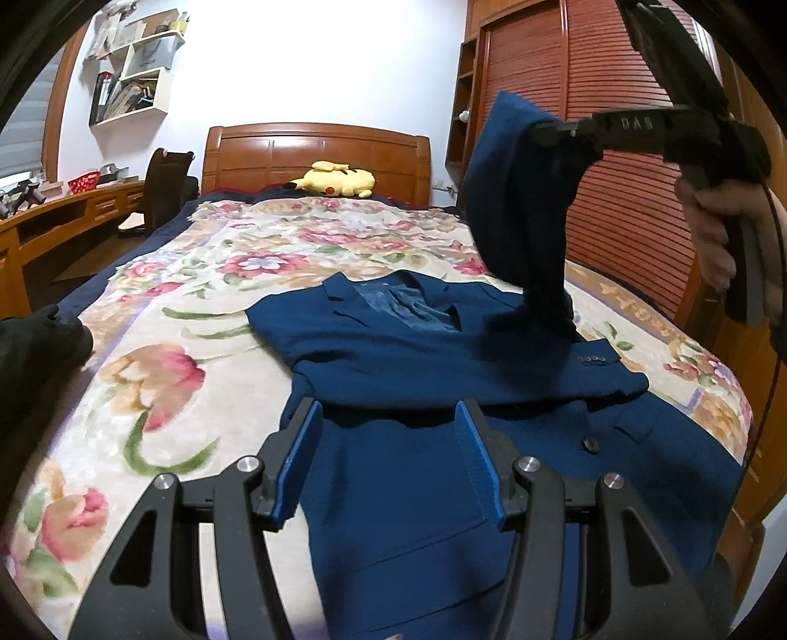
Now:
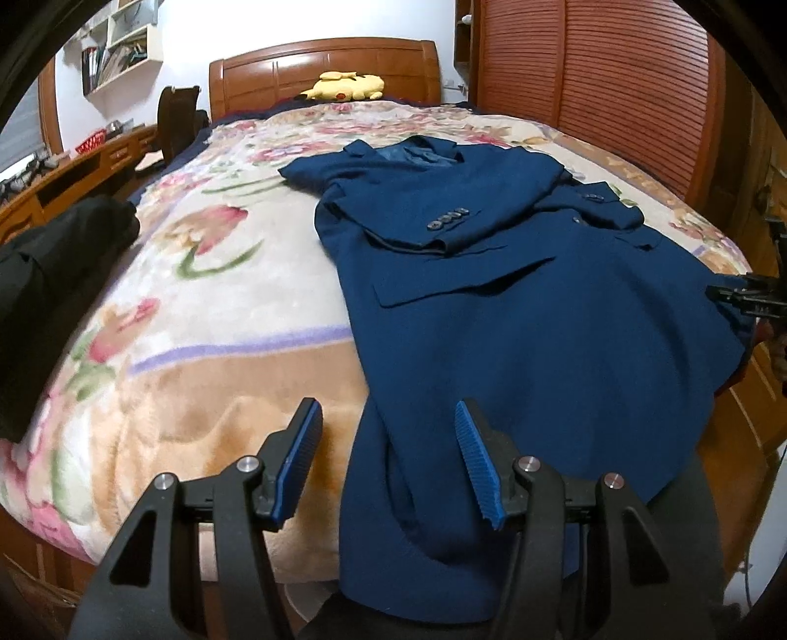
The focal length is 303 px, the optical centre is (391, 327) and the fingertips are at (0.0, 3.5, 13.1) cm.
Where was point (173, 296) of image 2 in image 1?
[121, 502]
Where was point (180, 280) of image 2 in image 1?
[128, 473]
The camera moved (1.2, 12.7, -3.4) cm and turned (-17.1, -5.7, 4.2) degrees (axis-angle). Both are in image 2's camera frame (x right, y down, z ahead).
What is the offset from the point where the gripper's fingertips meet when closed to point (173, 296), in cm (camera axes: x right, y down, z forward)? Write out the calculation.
Same point in image 1: (121, 502)
Lens distortion: too large to triangulate
Depth ≈ 21.6 cm
Right of the camera ≈ -19.3 cm
Down from the camera ≈ -2.8 cm
From the fingertips = (right, down, depth) − fingertips = (-19.3, -2.8, 21.6) − (0.0, 3.5, 13.1) = (-19.3, -6.3, 8.5) cm
Would closing now pinch that exact spot? no
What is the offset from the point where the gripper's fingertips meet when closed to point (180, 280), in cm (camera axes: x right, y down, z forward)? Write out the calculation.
Same point in image 1: (128, 473)
Lens distortion: too large to triangulate
Depth ≈ 24.0 cm
Right of the camera ≈ -20.5 cm
Down from the camera ≈ -4.6 cm
From the fingertips = (right, down, depth) − fingertips = (-20.5, -4.6, 24.0) − (0.0, 3.5, 13.1) = (-20.5, -8.1, 10.9) cm
Would closing now pinch that exact spot? no
